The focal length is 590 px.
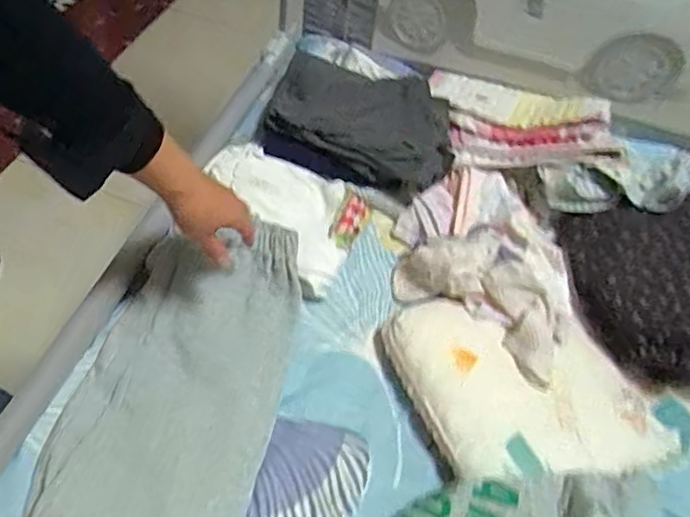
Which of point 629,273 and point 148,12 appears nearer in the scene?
point 629,273

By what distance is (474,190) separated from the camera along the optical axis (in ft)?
2.59

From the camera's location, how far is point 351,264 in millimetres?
753

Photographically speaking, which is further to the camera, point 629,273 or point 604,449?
point 629,273

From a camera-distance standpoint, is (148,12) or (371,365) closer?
(371,365)

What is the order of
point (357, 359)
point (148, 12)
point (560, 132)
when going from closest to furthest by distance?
point (357, 359)
point (560, 132)
point (148, 12)

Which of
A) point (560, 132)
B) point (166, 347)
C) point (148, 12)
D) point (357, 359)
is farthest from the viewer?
point (148, 12)

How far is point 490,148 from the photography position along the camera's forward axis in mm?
810

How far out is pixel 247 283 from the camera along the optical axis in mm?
692

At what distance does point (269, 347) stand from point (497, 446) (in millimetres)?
262

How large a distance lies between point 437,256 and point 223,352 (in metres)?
0.28

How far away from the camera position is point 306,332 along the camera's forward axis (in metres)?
0.70

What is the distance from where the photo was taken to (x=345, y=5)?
0.90 meters

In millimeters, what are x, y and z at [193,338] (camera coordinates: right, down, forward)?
(-174, 91, 655)

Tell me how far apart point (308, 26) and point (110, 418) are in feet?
2.16

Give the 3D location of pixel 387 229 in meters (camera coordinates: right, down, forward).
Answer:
(0.056, -0.041, 0.814)

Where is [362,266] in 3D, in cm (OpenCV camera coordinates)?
(2.0, 1.0, 76.4)

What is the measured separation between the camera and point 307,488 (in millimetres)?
620

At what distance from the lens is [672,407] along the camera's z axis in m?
0.70

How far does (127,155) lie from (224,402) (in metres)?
0.30

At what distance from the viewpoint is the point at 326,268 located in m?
0.72

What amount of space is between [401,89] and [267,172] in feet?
0.71

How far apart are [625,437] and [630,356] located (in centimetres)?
9.2
